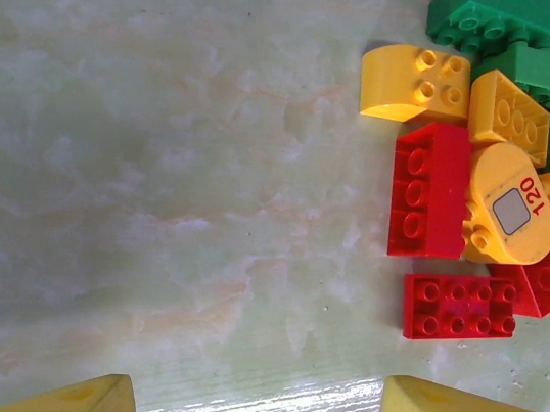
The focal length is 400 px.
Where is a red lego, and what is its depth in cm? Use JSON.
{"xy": [432, 155], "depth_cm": 18.8}
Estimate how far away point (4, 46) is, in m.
0.167
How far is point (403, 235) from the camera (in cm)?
20.8
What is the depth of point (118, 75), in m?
0.179
